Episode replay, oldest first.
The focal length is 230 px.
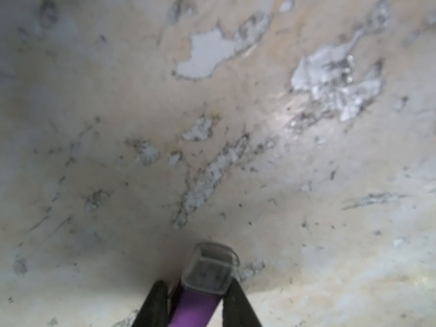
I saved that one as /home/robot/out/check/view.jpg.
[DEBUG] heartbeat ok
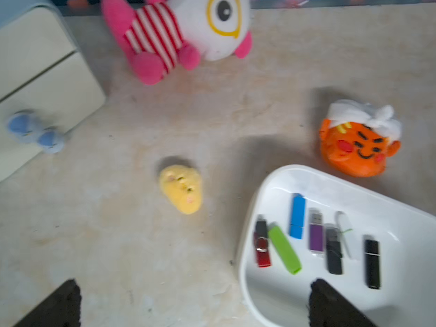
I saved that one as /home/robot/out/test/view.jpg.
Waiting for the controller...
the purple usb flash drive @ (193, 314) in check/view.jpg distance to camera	87 mm.
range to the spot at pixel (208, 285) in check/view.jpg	82 mm.
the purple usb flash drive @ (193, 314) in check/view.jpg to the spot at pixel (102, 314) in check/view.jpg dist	41 mm.
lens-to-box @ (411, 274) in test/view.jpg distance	309 mm.
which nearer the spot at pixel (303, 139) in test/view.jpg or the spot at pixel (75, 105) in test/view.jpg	The spot at pixel (75, 105) in test/view.jpg.
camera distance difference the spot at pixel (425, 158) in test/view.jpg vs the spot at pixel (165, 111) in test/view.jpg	51 mm.
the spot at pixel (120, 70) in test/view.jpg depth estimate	335 mm.
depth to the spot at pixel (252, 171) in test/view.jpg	336 mm.
